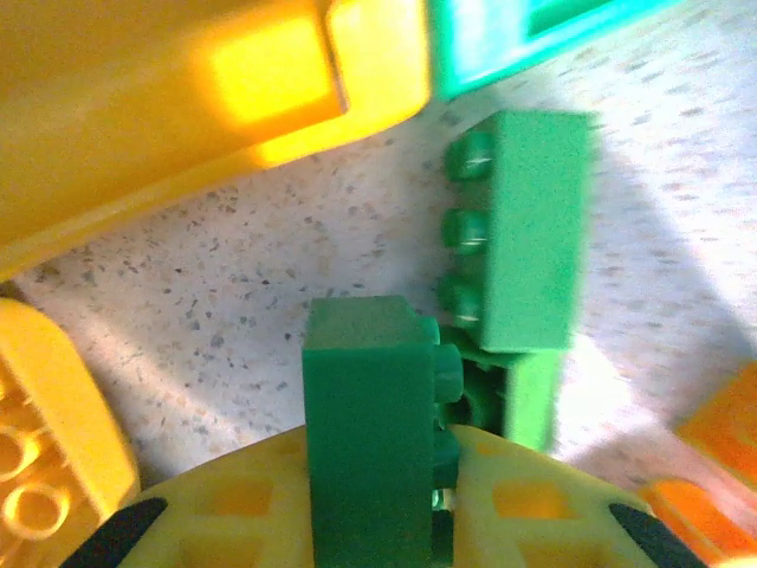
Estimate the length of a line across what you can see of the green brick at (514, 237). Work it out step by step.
Physical size ≈ 4.7 cm
Endpoints: (509, 351), (520, 111)
Size in the image = √((520 − 509)² + (351 − 111)²) = 240 px
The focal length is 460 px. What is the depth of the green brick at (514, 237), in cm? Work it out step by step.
Depth = focal length × physical size / size in the image = 460 × 4.7 / 240 = 9.0 cm
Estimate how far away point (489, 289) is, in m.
0.092
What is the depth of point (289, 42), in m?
0.070
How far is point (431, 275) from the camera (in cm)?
12.3
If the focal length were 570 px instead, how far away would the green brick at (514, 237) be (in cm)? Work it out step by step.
Depth = focal length × physical size / size in the image = 570 × 4.7 / 240 = 11.2 cm
